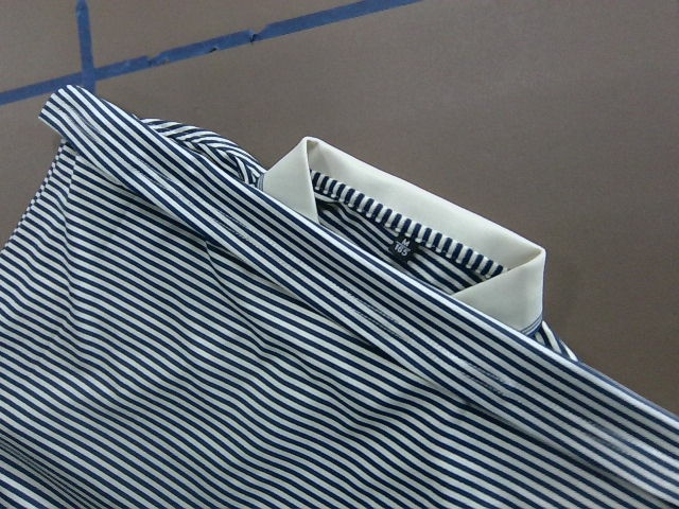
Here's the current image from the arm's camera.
Q1. What's the camera's distance to point (488, 295), in centimeters?
A1. approximately 27.1 cm

Q2. For this photo, is point (490, 152) or point (67, 80) closer to the camera?
A2. point (490, 152)

Q3. Calculate the distance from point (488, 295) to point (132, 337). Use centimeters.
A3. approximately 21.8 cm

Q4. What's the range from the camera to point (132, 337), in centimeters?
A4. approximately 30.9 cm

Q5. point (157, 370) further than 10 cm from cam
A5. yes

Q6. depth from camera for point (421, 453)
Use centimeters.
A6. approximately 27.7 cm

